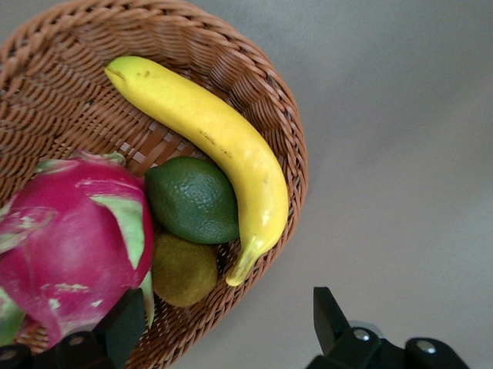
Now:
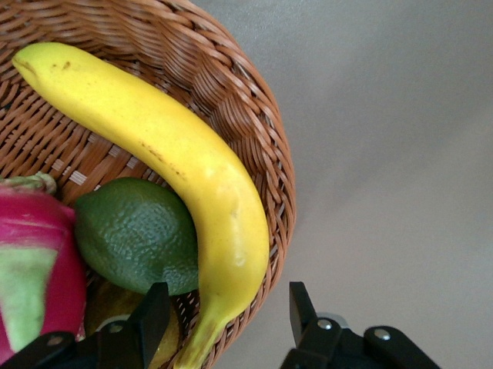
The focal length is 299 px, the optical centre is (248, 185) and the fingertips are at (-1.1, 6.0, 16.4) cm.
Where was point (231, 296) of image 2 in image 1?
[264, 236]
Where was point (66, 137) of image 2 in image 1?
[132, 125]
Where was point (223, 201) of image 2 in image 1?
[258, 173]
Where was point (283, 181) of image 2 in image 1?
[299, 160]
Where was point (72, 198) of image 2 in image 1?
[134, 172]
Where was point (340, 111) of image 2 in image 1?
[344, 109]
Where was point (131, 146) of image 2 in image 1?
[190, 133]
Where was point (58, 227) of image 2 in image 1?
[139, 189]
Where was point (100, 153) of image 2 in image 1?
[157, 138]
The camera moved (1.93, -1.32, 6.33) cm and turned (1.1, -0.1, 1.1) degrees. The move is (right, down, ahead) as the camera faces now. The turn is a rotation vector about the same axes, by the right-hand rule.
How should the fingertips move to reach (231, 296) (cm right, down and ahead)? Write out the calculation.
Match in image 1: (264, 236)
Lens distortion: small
Corrected for the turn = (264, 236) rotated by (-1.1, 0.1, -1.1) degrees = (266, 242)
Disparity in y = 242 - 296 = -54 px
Pixels from centre = 242 - 185 = 57 px
Depth = (focal length * move down - pixels from centre * move ahead) / disparity = (299 * (-1.32) - 57 * 6.33) / (-54) = (-394.68 - 360.81) / (-54) = -755.49 / (-54) = 14.0 cm
Right of the camera = (x - centre x) * depth / focal length = (231 - 248) * 14.0 / 299 = -0.8 cm
Down from the camera = (y - centre y) * depth / focal length = (296 - 185) * 14.0 / 299 = 5.2 cm
From the fingertips = (right, down, depth) - fingertips = (-0.8, 5.2, 14.0) - (-1.1, 6.0, 16.4) = (0.3, -0.8, -2.4) cm
Would closing now pinch that exact spot? yes
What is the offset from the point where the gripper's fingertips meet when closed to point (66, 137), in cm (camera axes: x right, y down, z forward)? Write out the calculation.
Match in image 1: (132, 125)
Lens distortion: small
Corrected for the turn = (132, 125) rotated by (-1.1, 0.1, -1.1) degrees = (132, 133)
Disparity in x = 132 - 66 = 66 px
Pixels from centre = 132 - 248 = -116 px
Depth = (focal length * move right - pixels from centre * move ahead) / disparity = (299 * 1.93 - (-116) * 6.33) / 66 = (577.07 - (-734.28)) / 66 = 1311.35 / 66 = 19.9 cm
Right of the camera: about -12.3 cm
Down from the camera: about -3.3 cm
From the fingertips = (right, down, depth) - fingertips = (-12.3, -3.3, 19.9) - (-1.1, 6.0, 16.4) = (-11.2, -9.3, 3.5) cm
Would closing now pinch that exact spot? no
